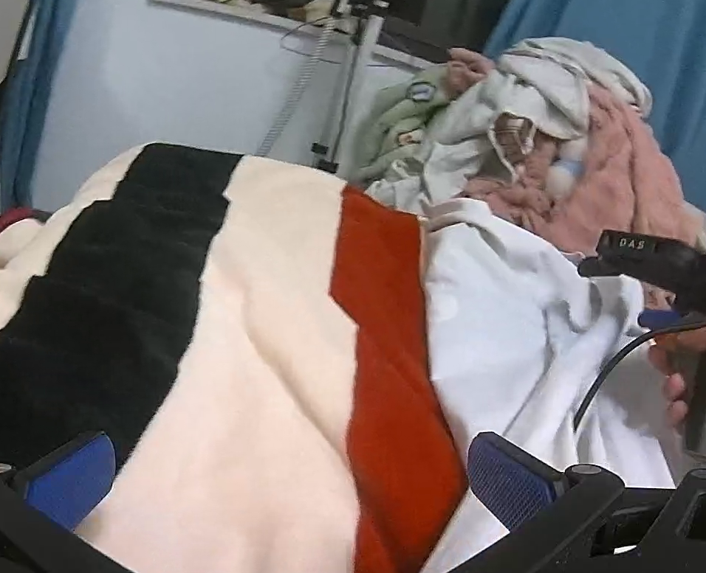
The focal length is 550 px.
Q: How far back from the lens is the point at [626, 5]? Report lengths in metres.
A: around 1.43 metres
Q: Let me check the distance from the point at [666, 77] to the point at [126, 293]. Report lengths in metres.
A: around 1.86 metres
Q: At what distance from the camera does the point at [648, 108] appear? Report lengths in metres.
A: around 1.26 metres
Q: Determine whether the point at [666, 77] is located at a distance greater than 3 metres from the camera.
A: no
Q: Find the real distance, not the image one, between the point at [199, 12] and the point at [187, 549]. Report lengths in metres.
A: around 1.64 metres
